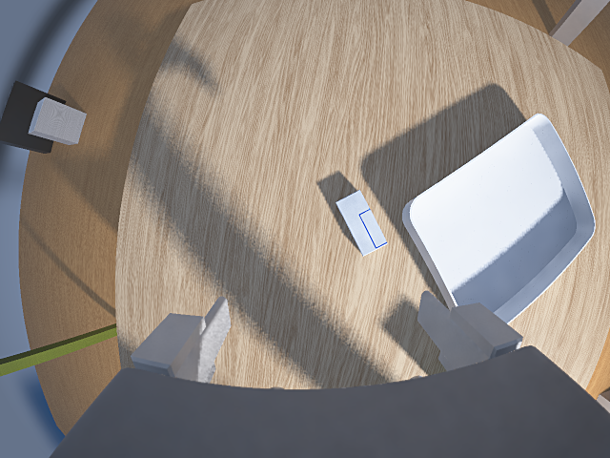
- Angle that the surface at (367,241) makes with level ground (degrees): 0°
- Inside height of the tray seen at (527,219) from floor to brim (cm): 4.1 centimeters
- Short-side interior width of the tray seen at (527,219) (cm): 18.5 centimeters
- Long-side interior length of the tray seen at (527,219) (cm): 25.9 centimeters
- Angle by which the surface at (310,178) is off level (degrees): 0°
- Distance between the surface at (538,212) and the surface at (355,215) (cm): 26.8 centimeters
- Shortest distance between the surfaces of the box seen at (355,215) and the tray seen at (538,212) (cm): 3.0 centimeters
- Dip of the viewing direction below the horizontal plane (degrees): 79°
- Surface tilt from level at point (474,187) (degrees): 0°
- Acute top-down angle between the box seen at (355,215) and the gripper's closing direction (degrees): 64°
